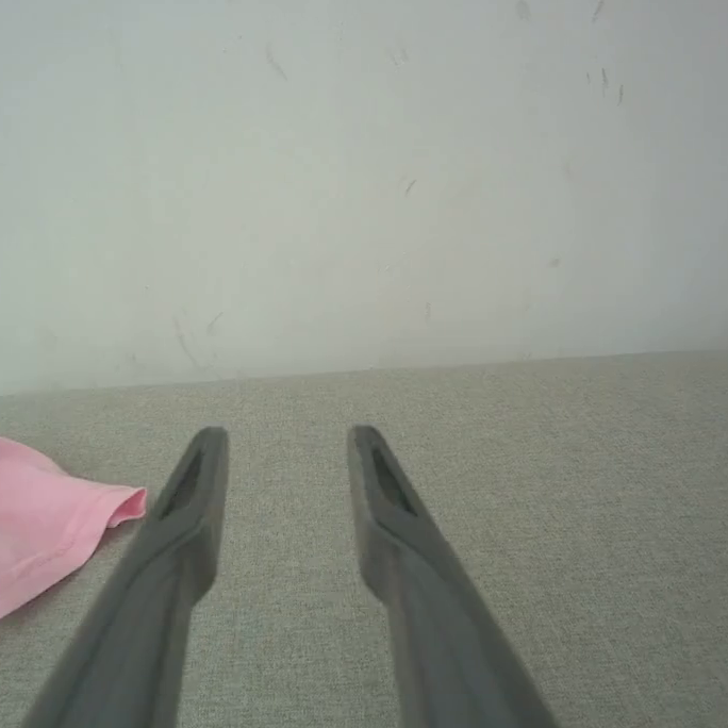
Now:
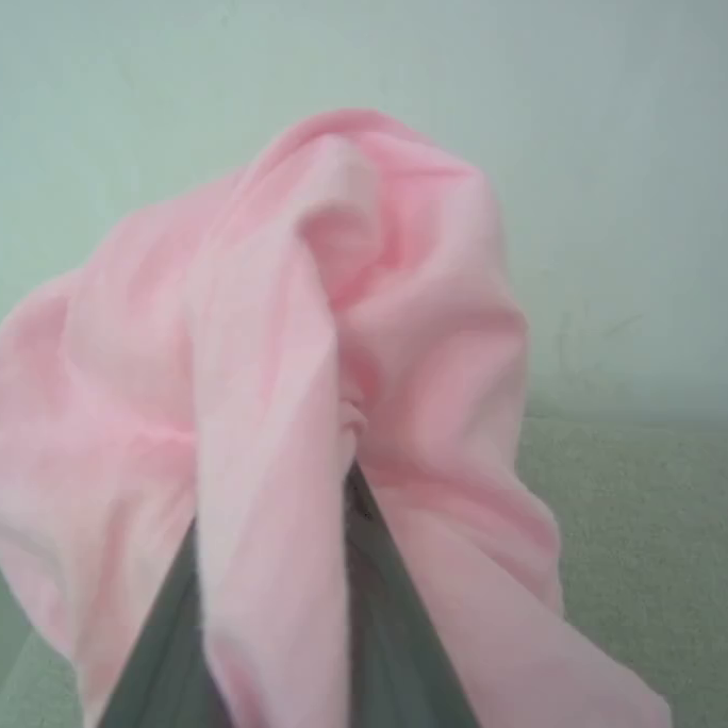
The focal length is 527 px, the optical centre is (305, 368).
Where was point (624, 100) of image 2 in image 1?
[128, 169]
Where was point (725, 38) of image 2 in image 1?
[162, 128]
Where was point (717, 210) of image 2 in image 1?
[214, 230]
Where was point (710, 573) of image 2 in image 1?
[191, 420]
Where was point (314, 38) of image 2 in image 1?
out of view
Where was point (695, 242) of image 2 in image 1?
[214, 253]
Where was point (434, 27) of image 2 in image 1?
[2, 136]
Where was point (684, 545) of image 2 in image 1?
[183, 412]
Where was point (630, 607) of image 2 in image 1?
[129, 444]
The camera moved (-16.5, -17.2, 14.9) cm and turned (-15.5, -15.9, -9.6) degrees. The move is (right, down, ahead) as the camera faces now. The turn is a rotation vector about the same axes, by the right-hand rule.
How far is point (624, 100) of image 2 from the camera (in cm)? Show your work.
In image 1: (128, 169)
Lens distortion: too large to triangulate
Estimated depth ≈ 28.0 cm
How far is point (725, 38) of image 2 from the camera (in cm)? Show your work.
In image 1: (162, 128)
Lens distortion: too large to triangulate
Estimated depth ≈ 24.5 cm
